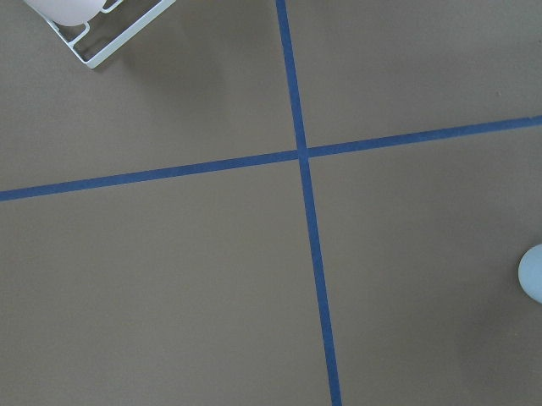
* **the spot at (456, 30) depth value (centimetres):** 40.3
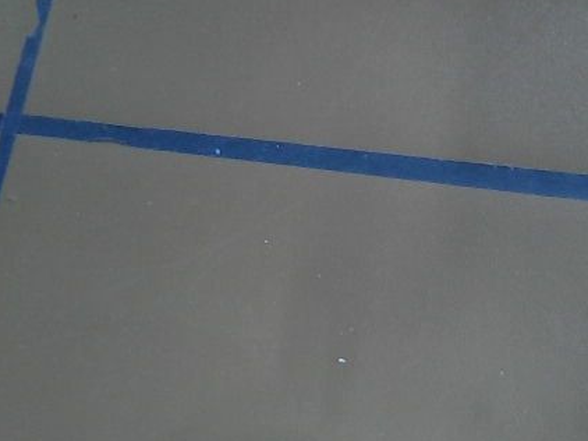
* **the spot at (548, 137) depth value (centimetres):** 24.5
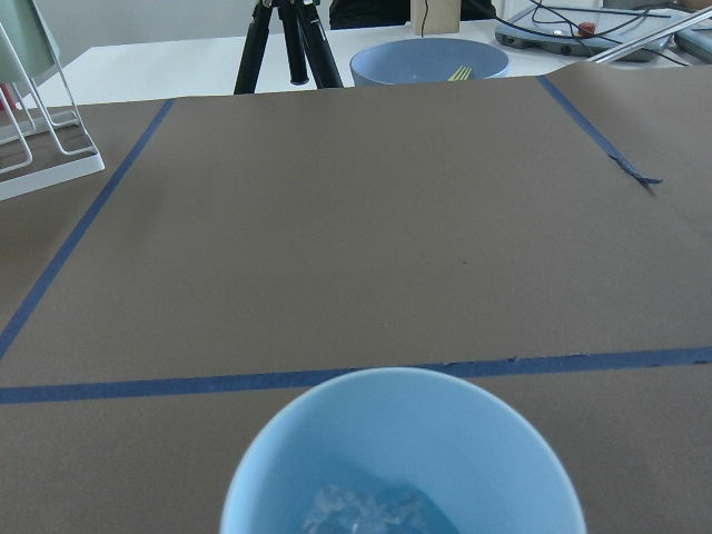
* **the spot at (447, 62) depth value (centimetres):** 70.8
